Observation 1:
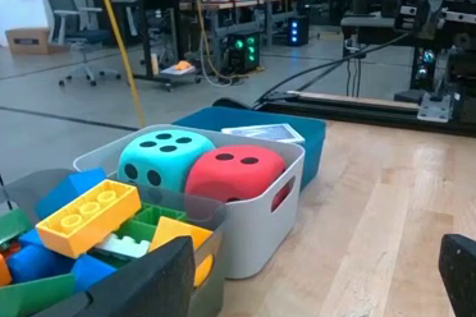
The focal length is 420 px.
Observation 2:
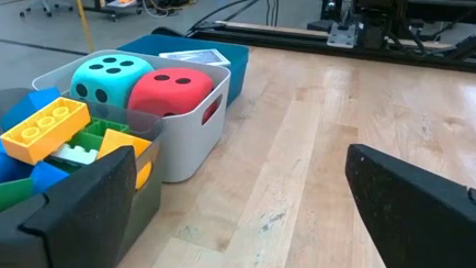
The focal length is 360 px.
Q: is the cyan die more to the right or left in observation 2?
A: left
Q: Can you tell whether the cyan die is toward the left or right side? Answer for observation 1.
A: left
